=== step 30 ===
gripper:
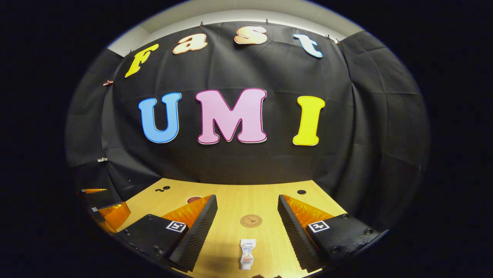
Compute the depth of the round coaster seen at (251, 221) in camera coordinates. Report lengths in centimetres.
40.9 cm
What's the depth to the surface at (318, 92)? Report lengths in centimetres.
57.4 cm
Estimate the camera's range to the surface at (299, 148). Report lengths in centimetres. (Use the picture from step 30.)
66.5 cm
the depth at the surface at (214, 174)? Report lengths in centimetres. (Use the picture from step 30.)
71.9 cm
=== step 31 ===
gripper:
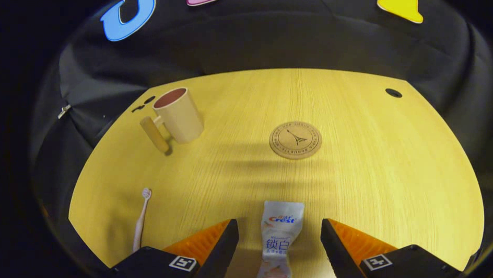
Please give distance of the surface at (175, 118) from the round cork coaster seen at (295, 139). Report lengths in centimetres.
21.8 cm
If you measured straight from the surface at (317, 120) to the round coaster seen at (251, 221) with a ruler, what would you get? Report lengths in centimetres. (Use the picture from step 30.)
64.8 cm
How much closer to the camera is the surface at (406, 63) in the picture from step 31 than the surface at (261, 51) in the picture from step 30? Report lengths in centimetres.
19.6 cm
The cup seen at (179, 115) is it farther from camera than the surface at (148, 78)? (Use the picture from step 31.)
no
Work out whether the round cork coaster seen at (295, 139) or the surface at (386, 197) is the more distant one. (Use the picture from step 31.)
the round cork coaster seen at (295, 139)
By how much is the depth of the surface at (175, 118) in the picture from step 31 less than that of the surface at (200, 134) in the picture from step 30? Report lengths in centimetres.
33.4 cm
